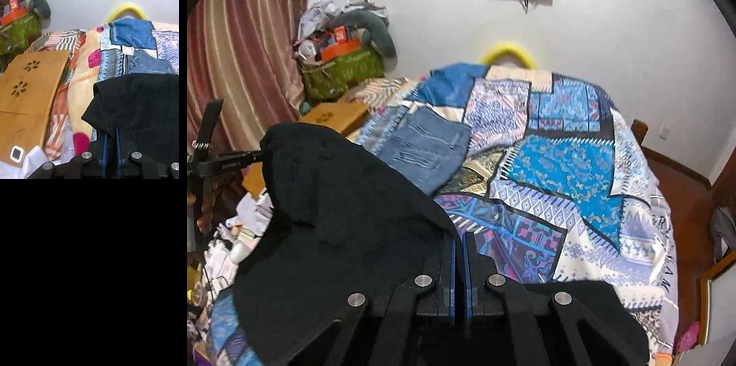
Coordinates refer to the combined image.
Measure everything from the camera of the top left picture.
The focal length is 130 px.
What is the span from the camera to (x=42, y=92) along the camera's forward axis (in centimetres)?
42.1

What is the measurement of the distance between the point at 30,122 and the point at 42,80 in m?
0.170

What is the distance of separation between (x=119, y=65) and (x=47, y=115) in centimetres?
28.8

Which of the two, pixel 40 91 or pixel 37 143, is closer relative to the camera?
pixel 37 143

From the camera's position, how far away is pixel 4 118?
0.364 meters

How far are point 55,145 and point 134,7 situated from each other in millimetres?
1366

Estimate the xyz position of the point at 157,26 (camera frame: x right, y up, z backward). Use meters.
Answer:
(0.335, 0.337, -0.535)

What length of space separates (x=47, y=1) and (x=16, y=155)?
4.756 ft

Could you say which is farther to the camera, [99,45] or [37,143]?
[99,45]

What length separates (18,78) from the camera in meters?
0.485

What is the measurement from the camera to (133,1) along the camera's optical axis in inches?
40.29

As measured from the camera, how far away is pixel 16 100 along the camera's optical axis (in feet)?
1.342

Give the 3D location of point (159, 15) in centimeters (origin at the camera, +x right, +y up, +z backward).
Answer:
(71.3, 83.6, -105.8)

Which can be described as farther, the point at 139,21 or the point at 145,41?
the point at 139,21

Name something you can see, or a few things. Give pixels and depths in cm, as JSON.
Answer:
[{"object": "cream blanket", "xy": [80, 80], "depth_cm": 41.9}, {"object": "wooden lap table", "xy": [22, 97], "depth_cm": 41.4}]

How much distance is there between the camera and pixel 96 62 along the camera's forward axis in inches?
17.91

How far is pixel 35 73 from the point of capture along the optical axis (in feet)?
1.612

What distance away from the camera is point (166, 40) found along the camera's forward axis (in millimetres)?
489
